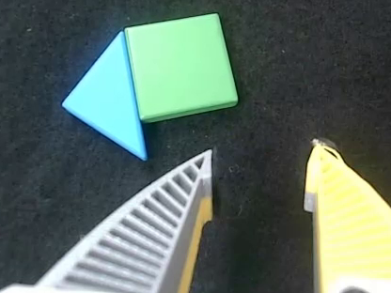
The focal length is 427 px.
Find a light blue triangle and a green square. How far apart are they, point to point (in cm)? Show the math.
Light blue triangle: at (108, 101), depth ≈ 14.8 cm
Green square: at (179, 66), depth ≈ 15.3 cm
Offset across the image ≈ 2.7 cm
Depth offset = 15.3 − 14.8 = 0.5 cm
Straight-line distance = √(offset across the image² + depth offset²) = √(2.7² + 0.5²) = 2.7 cm
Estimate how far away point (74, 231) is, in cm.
14.5
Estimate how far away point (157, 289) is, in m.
0.081
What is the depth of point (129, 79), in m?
0.151
